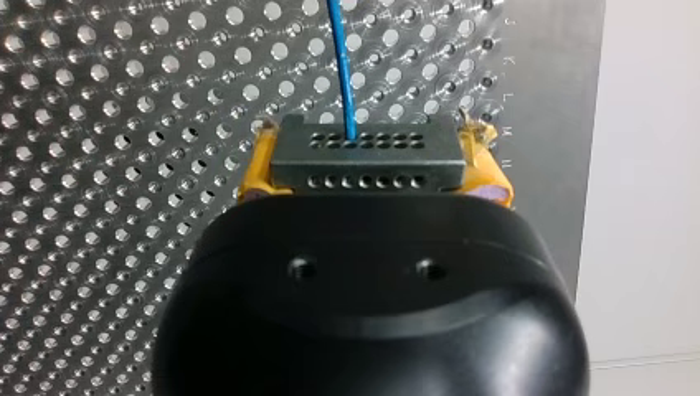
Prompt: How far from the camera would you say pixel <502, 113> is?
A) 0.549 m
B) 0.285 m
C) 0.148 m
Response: B

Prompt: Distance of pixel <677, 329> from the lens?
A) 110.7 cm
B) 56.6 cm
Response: A

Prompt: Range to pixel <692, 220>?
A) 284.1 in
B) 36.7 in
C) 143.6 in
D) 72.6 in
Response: B

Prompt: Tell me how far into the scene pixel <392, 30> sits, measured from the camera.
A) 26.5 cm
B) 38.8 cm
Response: A

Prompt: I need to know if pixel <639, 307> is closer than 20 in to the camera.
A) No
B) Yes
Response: A

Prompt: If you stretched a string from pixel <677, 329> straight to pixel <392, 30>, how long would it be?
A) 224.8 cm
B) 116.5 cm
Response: B

